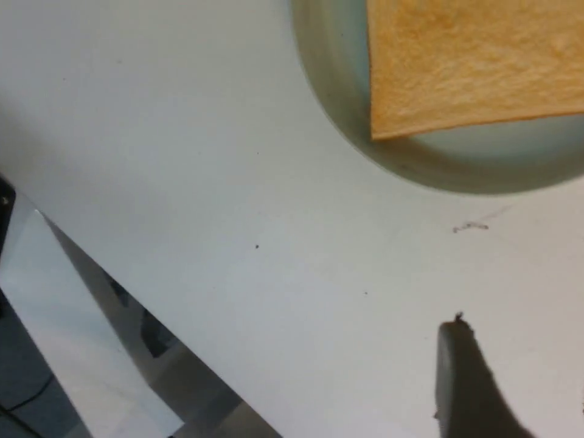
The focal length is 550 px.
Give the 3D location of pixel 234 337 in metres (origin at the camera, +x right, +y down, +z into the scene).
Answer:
(-0.038, 0.078, 0.364)

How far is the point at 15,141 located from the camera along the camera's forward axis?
463mm

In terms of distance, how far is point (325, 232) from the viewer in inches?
12.29

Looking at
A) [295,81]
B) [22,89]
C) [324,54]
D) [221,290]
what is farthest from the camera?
[22,89]

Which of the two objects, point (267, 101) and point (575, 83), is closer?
point (575, 83)

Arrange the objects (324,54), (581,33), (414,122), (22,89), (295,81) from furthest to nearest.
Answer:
(22,89) → (295,81) → (324,54) → (414,122) → (581,33)

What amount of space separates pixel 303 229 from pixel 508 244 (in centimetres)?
11.5

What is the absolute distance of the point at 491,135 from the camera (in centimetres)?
24.9

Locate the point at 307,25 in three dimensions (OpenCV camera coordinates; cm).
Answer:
(0.8, -9.6, 27.5)

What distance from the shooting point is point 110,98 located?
15.41 inches

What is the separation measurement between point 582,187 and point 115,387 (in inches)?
15.14

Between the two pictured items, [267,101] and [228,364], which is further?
[228,364]

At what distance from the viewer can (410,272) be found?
287mm

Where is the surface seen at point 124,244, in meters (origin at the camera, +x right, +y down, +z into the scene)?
(-0.122, 0.019, 0.409)

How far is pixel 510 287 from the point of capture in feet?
0.854

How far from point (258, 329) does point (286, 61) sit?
0.165 metres

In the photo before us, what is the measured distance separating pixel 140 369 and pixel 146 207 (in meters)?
0.136

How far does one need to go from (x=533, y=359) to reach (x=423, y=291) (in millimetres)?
61

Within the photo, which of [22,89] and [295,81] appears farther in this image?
[22,89]

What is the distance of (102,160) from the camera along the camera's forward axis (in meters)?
0.407

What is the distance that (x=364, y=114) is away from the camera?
275 mm

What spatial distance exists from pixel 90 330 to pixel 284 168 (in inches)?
9.80

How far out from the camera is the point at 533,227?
250mm
